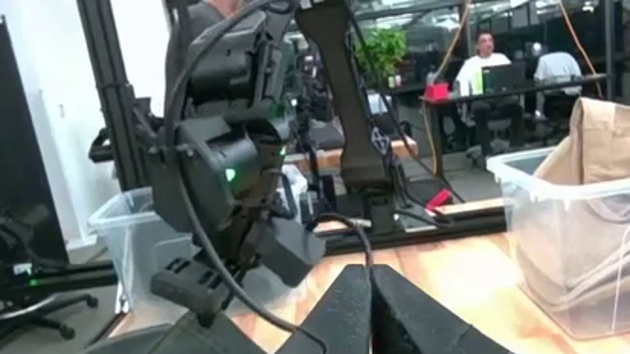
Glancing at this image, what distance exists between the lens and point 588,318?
1.423 feet

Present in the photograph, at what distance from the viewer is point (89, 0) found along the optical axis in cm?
70.4

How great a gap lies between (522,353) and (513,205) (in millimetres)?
162

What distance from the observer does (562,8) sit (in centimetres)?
393.2

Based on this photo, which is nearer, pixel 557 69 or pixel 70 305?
pixel 70 305

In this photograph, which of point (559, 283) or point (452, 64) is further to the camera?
point (452, 64)

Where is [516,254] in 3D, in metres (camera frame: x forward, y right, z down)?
(0.542, 0.225, 0.086)

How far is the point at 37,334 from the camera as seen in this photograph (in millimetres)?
2584

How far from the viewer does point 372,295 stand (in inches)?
3.49

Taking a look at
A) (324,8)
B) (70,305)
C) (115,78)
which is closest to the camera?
(324,8)

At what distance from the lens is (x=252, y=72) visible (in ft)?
1.257

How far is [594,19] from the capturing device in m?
3.920

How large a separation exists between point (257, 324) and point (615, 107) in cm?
45.9

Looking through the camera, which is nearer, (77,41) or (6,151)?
(6,151)

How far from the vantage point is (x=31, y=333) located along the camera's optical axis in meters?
2.600

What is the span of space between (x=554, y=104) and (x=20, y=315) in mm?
3679

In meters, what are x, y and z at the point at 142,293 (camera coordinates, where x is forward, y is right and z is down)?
(0.575, -0.200, 0.136)

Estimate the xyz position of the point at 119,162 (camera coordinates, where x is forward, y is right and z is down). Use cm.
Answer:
(72.7, -28.1, -2.0)

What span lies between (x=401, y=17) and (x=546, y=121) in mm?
1411

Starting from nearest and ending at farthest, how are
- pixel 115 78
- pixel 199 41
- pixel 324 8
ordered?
pixel 199 41 < pixel 324 8 < pixel 115 78

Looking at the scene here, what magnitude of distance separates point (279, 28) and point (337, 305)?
0.362 meters

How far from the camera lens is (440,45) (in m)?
4.074

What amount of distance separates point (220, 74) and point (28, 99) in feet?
12.346
